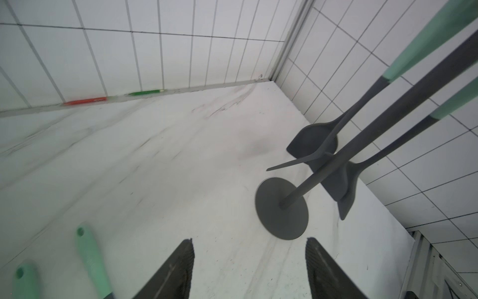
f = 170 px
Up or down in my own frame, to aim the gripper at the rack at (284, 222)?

down

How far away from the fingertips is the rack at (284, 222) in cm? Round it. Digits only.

31

